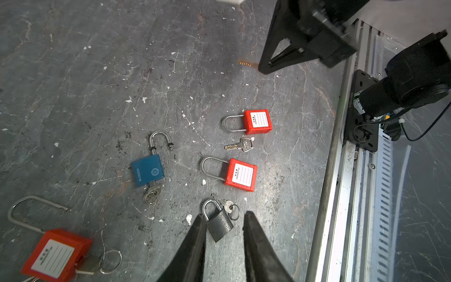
The blue padlock seen at [148, 167] has a depth from the camera of 22.8 cm.
The key seen at [245, 145] has a depth from the camera of 28.2 cm.
The red lock seen at [242, 171] has a depth from the camera of 24.6 cm.
The dark grey padlock seen at [219, 225] has a depth from the camera of 22.3 cm.
